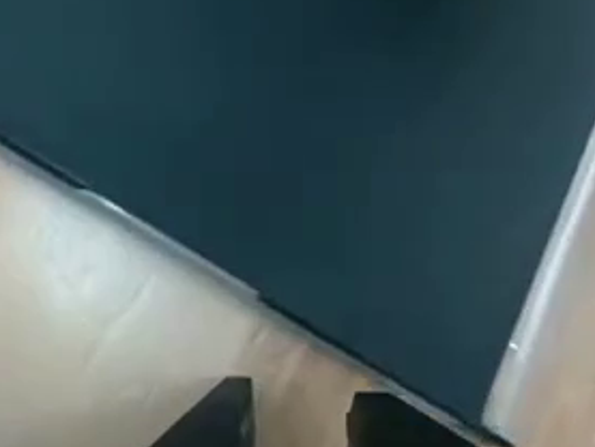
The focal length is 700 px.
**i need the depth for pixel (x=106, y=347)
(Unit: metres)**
0.094

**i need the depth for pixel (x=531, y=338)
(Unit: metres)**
0.135

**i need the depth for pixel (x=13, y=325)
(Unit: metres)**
0.088

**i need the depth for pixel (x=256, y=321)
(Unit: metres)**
0.105

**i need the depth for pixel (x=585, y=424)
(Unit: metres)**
0.143

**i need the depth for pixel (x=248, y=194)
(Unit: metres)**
0.105

